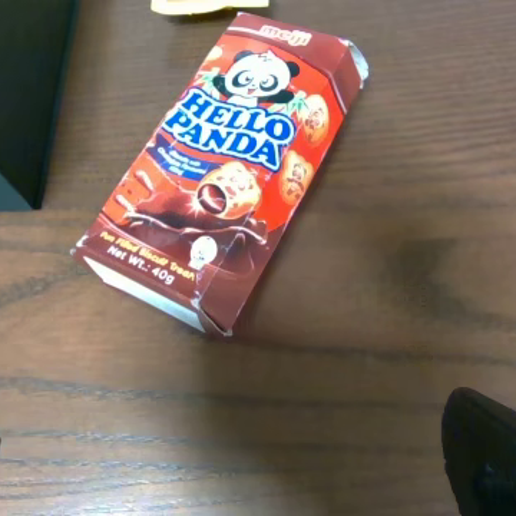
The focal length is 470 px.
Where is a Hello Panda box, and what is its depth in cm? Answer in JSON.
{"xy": [179, 241], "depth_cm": 17.7}
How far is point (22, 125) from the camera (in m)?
0.22
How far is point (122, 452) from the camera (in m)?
0.19
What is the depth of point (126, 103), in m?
0.26
